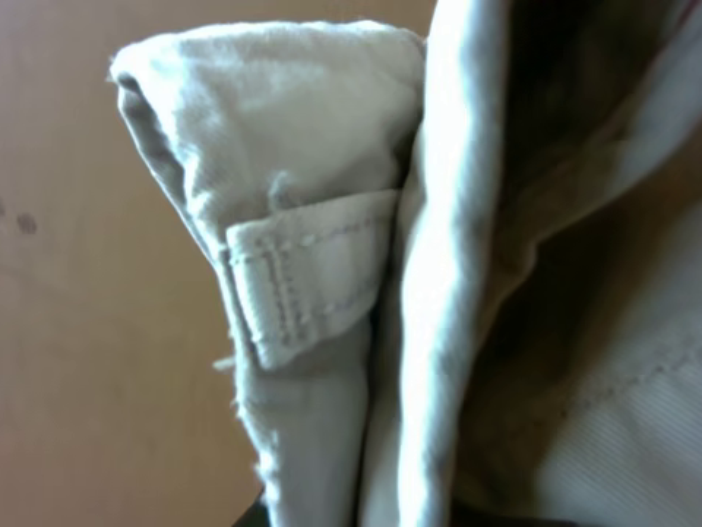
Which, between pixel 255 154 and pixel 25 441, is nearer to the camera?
pixel 255 154

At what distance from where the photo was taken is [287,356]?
0.074m

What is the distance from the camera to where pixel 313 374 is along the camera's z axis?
0.260 ft

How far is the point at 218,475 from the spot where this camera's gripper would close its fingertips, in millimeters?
400

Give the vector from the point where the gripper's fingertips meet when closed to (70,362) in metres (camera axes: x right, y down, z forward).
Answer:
(-0.221, 0.043, 0.280)

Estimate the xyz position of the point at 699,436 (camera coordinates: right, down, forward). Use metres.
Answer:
(0.062, 0.031, 0.082)

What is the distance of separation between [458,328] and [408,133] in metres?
0.035

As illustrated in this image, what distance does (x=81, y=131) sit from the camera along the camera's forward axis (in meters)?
0.261

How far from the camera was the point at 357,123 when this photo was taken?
7.8 cm

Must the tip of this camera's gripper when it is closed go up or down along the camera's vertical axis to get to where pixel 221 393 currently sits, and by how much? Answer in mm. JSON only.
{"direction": "down", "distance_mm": 67}

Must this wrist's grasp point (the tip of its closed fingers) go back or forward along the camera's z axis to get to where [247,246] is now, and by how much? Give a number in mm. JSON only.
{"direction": "back", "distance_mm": 24}

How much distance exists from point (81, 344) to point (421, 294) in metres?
0.364

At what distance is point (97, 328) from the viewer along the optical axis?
13.72 inches

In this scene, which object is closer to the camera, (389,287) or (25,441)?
(389,287)

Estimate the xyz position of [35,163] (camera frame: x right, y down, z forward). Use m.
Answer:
(-0.181, -0.058, 0.276)

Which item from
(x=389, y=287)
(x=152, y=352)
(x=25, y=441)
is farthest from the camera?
(x=25, y=441)

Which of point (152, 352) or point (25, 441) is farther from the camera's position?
point (25, 441)

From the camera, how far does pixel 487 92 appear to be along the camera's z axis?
63mm

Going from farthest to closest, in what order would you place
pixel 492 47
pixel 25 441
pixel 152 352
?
pixel 25 441
pixel 152 352
pixel 492 47

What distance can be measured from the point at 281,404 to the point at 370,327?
2.2 centimetres

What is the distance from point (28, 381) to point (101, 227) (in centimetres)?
19.4

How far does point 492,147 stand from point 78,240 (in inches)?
12.05

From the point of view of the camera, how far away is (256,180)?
2.92 inches

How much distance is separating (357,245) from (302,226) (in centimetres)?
1.1

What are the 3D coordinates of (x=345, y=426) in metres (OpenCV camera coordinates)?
(-0.001, 0.029, 0.083)

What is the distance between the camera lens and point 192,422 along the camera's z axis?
0.401 meters

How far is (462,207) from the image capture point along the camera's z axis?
0.219 ft
